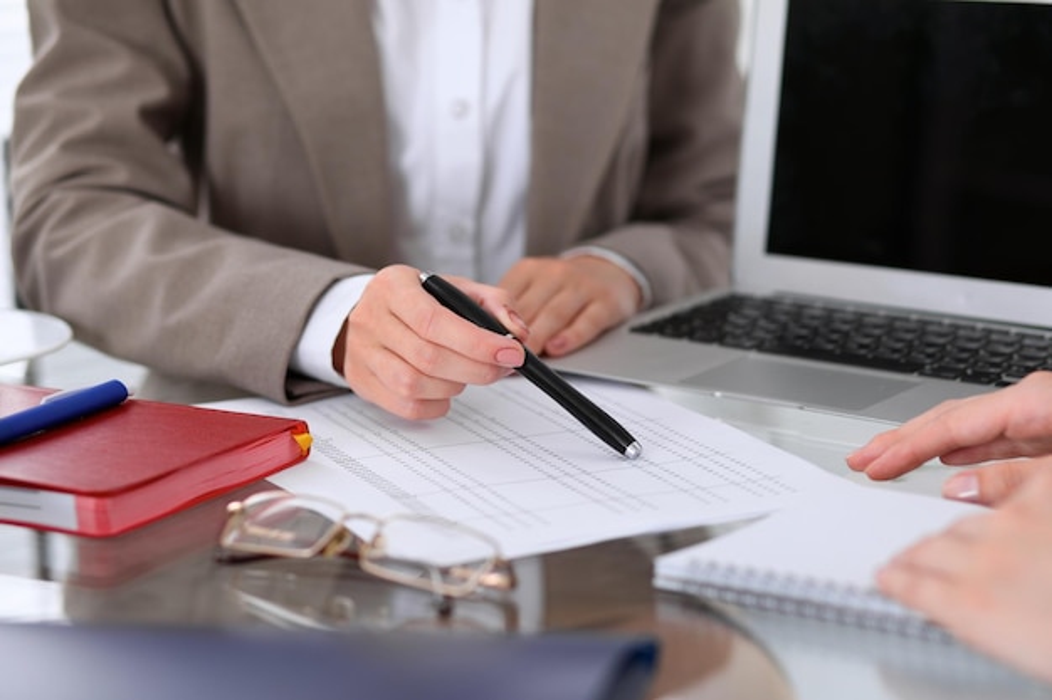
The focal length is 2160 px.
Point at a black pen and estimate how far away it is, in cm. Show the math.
Location: (538, 370)
Endpoints: (420, 272), (637, 455)
Span in the image = sqrt((637 - 420)**2 + (455 - 272)**2) = 284 px
Real span ~ 14.3 cm
Distance from the camera = focal length * real span / span in the image = 2160 * 14.3 / 284 = 108.8 cm
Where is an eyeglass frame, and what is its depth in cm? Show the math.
Location: (362, 544)
Endpoints: (227, 517), (513, 574)
Span in the image = sqrt((513 - 227)**2 + (574 - 517)**2) = 292 px
Real span ~ 12.4 cm
Distance from the camera = focal length * real span / span in the image = 2160 * 12.4 / 292 = 91.7 cm
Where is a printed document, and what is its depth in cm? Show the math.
Location: (543, 467)
Endpoints: (215, 407), (846, 482)
Span in the image = sqrt((846 - 215)**2 + (482 - 407)**2) = 635 px
Real span ~ 30.5 cm
Distance from the camera = focal length * real span / span in the image = 2160 * 30.5 / 635 = 103.7 cm
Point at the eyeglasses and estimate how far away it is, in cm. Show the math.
Location: (368, 541)
Endpoints: (227, 517), (513, 571)
Span in the image = sqrt((513 - 227)**2 + (571 - 517)**2) = 291 px
Real span ~ 12.5 cm
Distance from the camera = focal length * real span / span in the image = 2160 * 12.5 / 291 = 92.8 cm
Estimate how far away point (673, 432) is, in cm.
110.7
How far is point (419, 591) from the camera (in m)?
0.89
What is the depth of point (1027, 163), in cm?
132.7
